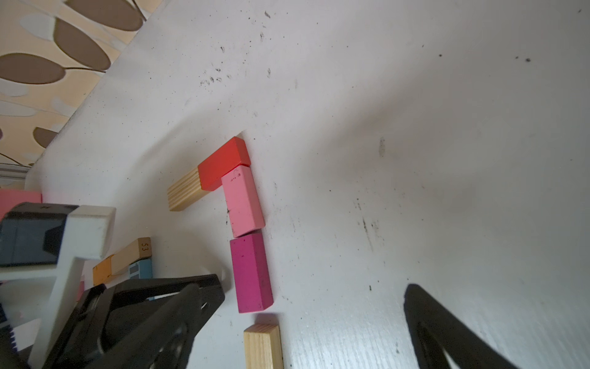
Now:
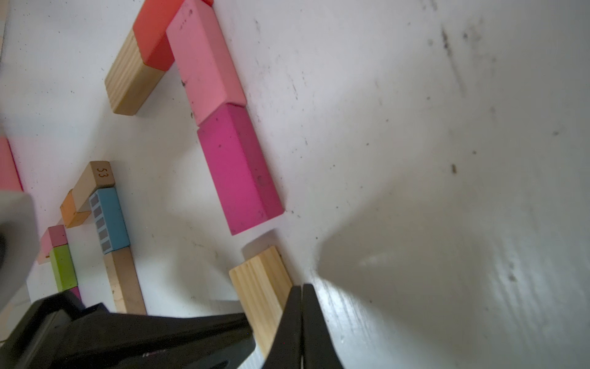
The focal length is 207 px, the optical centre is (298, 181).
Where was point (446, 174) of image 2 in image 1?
[367, 290]
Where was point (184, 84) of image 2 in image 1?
[229, 211]
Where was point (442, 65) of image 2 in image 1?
[364, 235]
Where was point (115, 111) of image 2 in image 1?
[171, 209]
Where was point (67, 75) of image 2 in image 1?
[129, 168]
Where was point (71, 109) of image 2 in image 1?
[125, 192]
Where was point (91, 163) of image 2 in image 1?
[139, 239]
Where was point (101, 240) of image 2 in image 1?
hidden
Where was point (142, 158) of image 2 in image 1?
[181, 242]
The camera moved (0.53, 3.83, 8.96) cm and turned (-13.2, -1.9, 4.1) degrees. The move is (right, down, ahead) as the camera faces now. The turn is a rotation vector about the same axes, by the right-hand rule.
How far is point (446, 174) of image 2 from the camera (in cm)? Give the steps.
Same point in image 1: (367, 290)
Lens distortion: small, but non-square pixels can throw off triangulation
Estimated depth ≈ 8.0 cm
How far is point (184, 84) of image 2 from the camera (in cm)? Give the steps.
Same point in image 1: (229, 211)
Lens distortion: small, but non-square pixels can throw off triangulation
Estimated depth ≈ 12.2 cm
